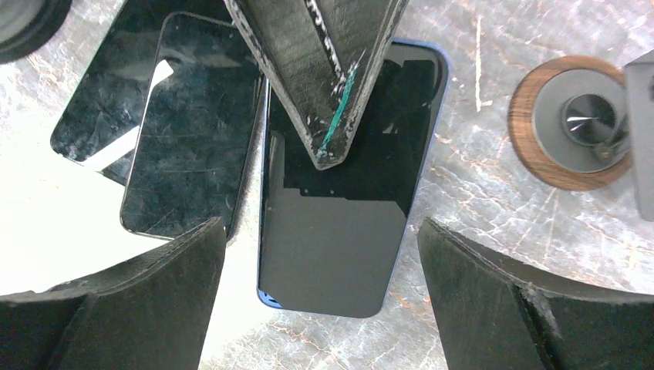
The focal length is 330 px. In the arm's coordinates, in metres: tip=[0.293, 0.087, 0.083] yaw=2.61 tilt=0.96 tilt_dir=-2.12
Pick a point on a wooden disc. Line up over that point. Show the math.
Wooden disc: at (578, 181)
Spot straight below the gripper: (321, 222)
Gap right in the picture ≈ 0.175 m
Gap up in the picture ≈ 0.025 m
Picture right, in the arm's axes = (cos(yaw), sin(yaw)) = (cos(2.61), sin(2.61)) = (-0.862, 0.507)
Picture up, in the arm's axes = (-sin(yaw), cos(yaw)) = (-0.507, -0.862)
Move = gap right * picture right + gap up * picture up = 0.175 * (-0.862, 0.507) + 0.025 * (-0.507, -0.862) = (-0.164, 0.067) m
Target = tip + move = (0.293, 0.087) + (-0.164, 0.067) = (0.129, 0.154) m
Distance to move = sqrt((-0.164)^2 + 0.067^2) = 0.177 m
Lined up before the move (within 0.02 m)? 0.177 >= 0.02, so no
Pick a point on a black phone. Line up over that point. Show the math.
Black phone: at (96, 130)
Spot straight below the gripper: (321, 222)
Gap right in the picture ≈ -0.146 m
Gap up in the picture ≈ 0.057 m
Picture right, in the arm's axes = (cos(yaw), sin(yaw)) = (cos(2.61), sin(2.61)) = (-0.862, 0.507)
Picture up, in the arm's axes = (-sin(yaw), cos(yaw)) = (-0.507, -0.862)
Move = gap right * picture right + gap up * picture up = -0.146 * (-0.862, 0.507) + 0.057 * (-0.507, -0.862) = (0.097, -0.123) m
Target = tip + move = (0.293, 0.087) + (0.097, -0.123) = (0.390, -0.036) m
Distance to move = sqrt(0.097^2 + (-0.123)^2) = 0.157 m
Lined up before the move (within 0.02 m)? 0.157 >= 0.02, so no
